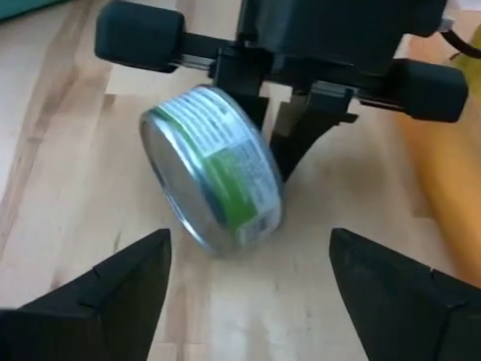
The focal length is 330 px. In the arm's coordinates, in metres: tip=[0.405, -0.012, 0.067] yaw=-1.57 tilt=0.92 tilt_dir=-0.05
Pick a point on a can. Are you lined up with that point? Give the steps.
Can: pixel (208, 154)
Going straight down, the gripper lands at: (234, 299)
Gap right in the picture ≈ -0.016 m
Gap up in the picture ≈ 0.034 m
Picture right, in the arm's axes = (cos(yaw), sin(yaw)) = (cos(-1.57), sin(-1.57)) = (0.001, -1.000)
Picture up, in the arm's axes = (-sin(yaw), cos(yaw)) = (1.000, 0.001)
Move = gap right × picture right + gap up × picture up = -0.016 × (0.001, -1.000) + 0.034 × (1.000, 0.001) = (0.034, 0.016) m
Target = tip + move = (0.405, -0.012) + (0.034, 0.016) = (0.439, 0.004) m
Length of the move = √(0.034² + 0.016²) = 0.038 m
Lined up (within 0.02 m)? 0.038 ≥ 0.02, so no
